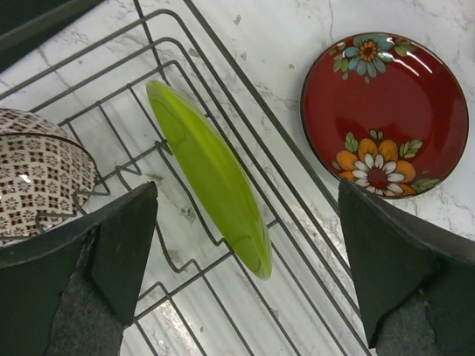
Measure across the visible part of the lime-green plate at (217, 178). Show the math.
Actual size ~ 12.5 cm
Opposite edges: (160, 82), (271, 270)
Apparent size = sqrt((271 - 160)**2 + (270 - 82)**2) = 218 px
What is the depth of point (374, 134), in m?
0.321
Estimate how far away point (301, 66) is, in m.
0.338
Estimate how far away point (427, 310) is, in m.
0.073
